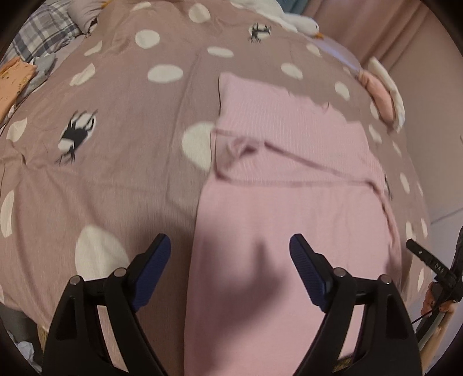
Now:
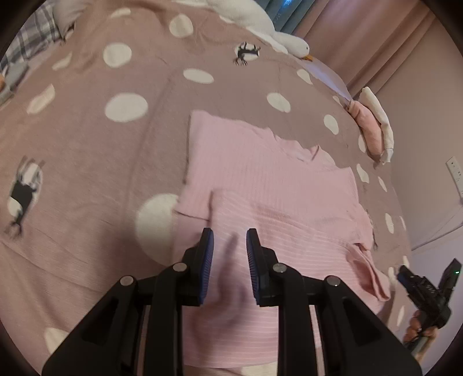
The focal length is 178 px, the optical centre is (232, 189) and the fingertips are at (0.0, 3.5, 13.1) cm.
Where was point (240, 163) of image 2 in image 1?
[261, 108]
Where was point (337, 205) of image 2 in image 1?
[349, 150]
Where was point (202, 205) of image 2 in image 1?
[234, 125]
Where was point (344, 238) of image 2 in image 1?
[356, 177]
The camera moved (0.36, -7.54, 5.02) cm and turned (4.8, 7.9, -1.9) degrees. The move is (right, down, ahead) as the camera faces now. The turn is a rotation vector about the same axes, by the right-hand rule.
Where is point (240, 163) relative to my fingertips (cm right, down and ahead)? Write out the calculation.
Same point in image 1: (261, 108)
Lens distortion: too large to triangulate
Depth ~ 23.3 cm
Right of the camera = (x - centre x) * depth / focal length = (240 - 232) * 23.3 / 178 = 1.0 cm
Down from the camera = (y - centre y) * depth / focal length = (163 - 189) * 23.3 / 178 = -3.4 cm
From the fingertips = (right, down, depth) - fingertips = (1.0, -3.4, 23.3) - (0.0, 3.5, 13.1) = (1.0, -6.9, 10.2) cm
Would closing now pinch that exact spot? no
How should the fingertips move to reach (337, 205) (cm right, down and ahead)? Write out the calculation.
Same point in image 1: (349, 150)
Lens distortion: too large to triangulate
Depth ~ 28.0 cm
Right of the camera ~ 19.0 cm
Down from the camera ~ 3.0 cm
From the fingertips = (right, down, depth) - fingertips = (19.0, 3.0, 28.0) - (0.0, 3.5, 13.1) = (19.0, -0.5, 14.9) cm
Would closing now pinch that exact spot? no
